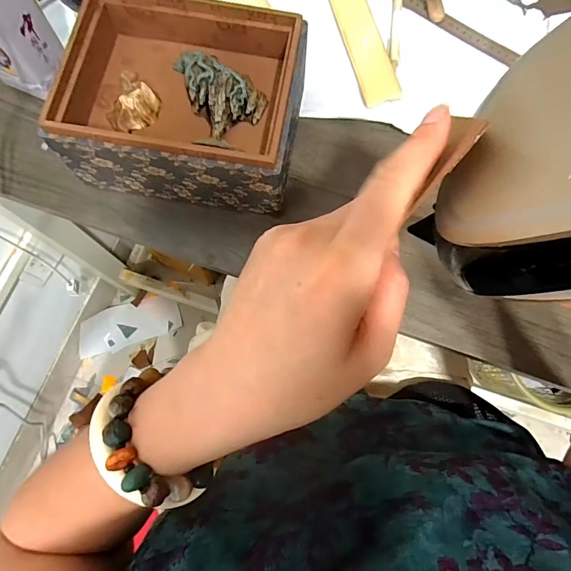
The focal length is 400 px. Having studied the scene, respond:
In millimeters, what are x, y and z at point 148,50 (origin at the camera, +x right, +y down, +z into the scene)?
(-143, -246, 423)

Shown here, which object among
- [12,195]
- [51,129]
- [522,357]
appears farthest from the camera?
[12,195]

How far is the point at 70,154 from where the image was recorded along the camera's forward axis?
0.374 meters

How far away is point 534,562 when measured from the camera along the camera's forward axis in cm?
20.1

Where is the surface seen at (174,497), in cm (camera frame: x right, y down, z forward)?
(-5.6, 10.8, 20.1)

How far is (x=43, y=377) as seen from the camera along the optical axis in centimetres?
96.6

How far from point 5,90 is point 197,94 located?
25.6 centimetres

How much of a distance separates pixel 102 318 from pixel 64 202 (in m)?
0.717

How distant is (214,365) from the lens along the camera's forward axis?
6.79 inches

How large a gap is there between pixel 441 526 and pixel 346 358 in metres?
0.137

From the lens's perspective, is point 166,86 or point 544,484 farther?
point 166,86

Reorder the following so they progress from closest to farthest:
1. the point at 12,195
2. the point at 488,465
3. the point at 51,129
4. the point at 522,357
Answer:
the point at 488,465 → the point at 51,129 → the point at 522,357 → the point at 12,195

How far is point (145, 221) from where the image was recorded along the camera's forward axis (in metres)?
0.430

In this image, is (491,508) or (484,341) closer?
(491,508)

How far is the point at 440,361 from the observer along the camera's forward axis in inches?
19.56

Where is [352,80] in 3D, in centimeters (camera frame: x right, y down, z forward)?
(8.1, -24.5, 47.4)

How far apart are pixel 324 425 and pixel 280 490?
11.1 centimetres

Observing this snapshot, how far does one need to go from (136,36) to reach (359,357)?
0.428 meters

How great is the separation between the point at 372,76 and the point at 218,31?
183mm

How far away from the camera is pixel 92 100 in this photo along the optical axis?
1.306 feet

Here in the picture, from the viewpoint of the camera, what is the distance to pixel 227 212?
427 millimetres

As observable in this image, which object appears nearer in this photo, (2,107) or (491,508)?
(491,508)

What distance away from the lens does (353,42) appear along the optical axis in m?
0.480
